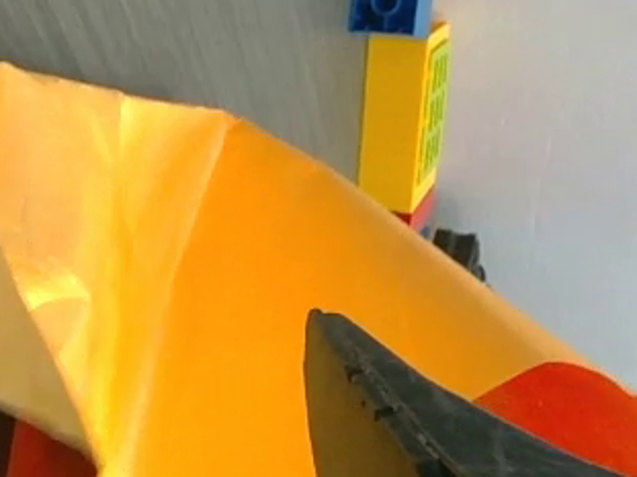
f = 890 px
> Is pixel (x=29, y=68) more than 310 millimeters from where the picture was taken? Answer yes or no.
No.
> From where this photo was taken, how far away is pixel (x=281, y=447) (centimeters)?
~23.9 centimeters.
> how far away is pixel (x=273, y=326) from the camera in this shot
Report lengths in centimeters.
~23.8 centimeters.
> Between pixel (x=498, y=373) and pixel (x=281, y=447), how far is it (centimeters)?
~6.3 centimeters.
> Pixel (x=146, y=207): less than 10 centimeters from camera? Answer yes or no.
No.
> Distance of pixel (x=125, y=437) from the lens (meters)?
~0.245 meters.
